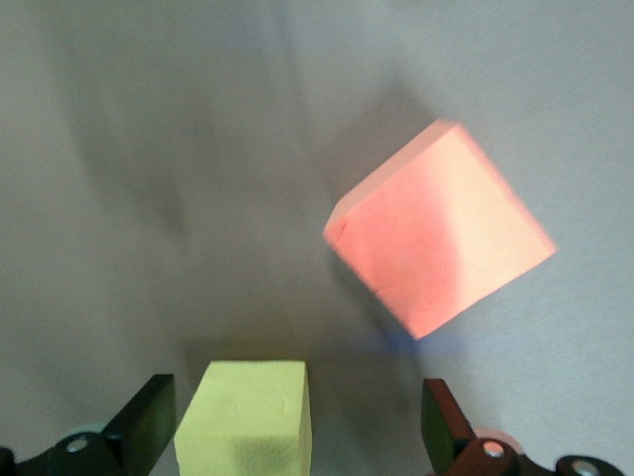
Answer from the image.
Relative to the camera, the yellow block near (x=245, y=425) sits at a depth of 18.8 cm.
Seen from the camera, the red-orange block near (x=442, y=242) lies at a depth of 15.6 cm.
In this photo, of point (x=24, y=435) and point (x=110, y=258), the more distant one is point (x=24, y=435).
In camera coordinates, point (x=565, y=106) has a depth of 18.6 cm.
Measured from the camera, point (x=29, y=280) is 26.3 cm away.
